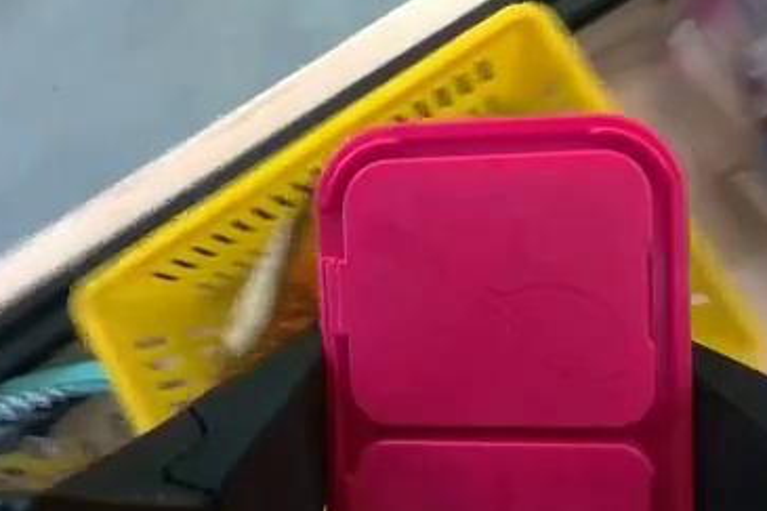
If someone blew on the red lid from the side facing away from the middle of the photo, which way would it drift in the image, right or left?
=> left
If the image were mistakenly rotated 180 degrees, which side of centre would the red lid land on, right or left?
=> left
